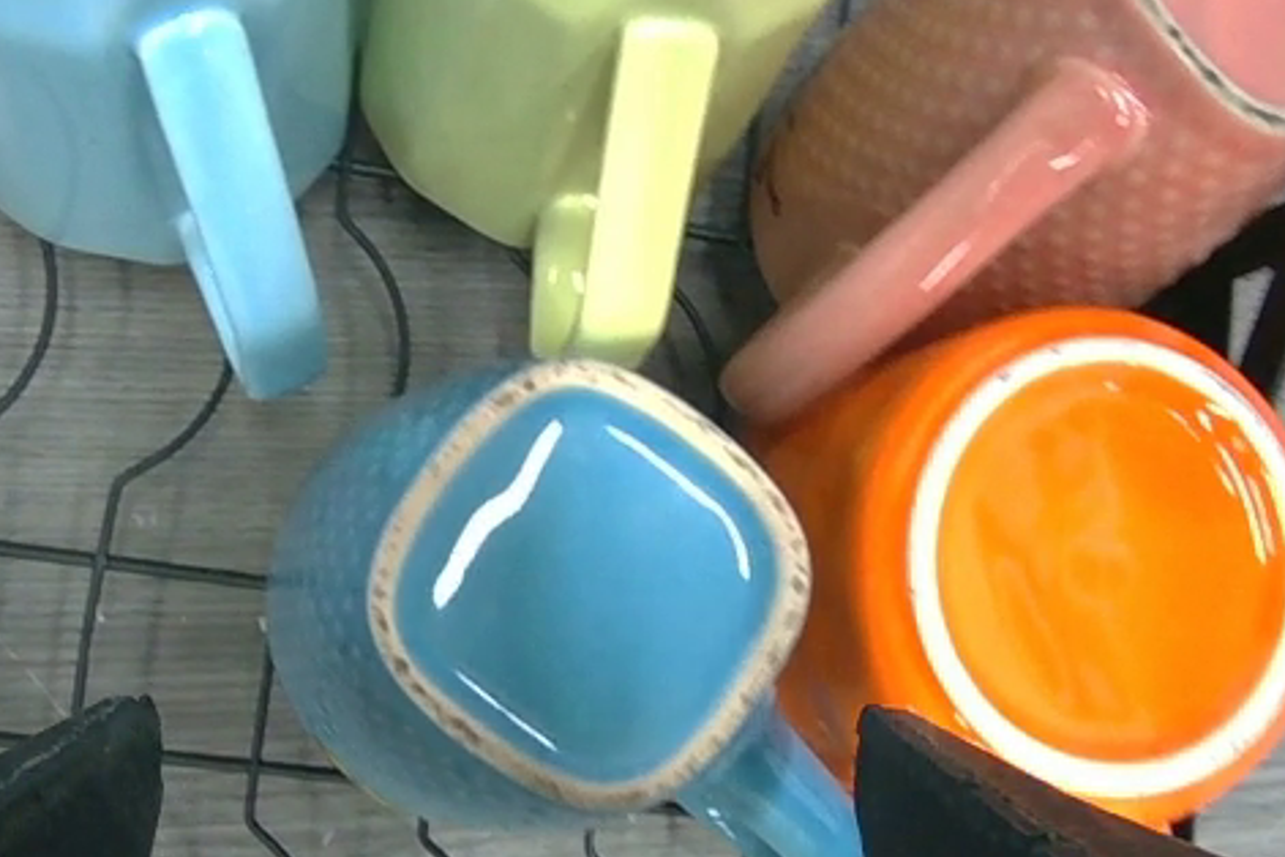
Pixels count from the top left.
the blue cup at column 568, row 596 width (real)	7 cm
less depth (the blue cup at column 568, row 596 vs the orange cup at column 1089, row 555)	the blue cup
